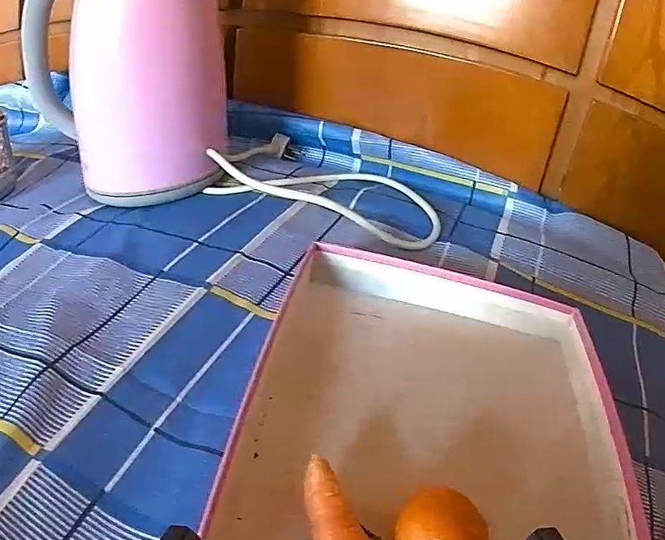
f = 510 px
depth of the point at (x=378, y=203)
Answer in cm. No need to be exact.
About 46 cm.

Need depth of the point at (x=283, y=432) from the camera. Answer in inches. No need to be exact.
About 9 in.

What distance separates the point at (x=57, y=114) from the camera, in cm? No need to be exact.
About 42 cm.

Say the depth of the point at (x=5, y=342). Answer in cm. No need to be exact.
About 27 cm.

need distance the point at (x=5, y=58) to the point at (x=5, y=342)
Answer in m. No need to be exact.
About 0.66 m.

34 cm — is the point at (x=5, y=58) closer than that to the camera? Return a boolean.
False

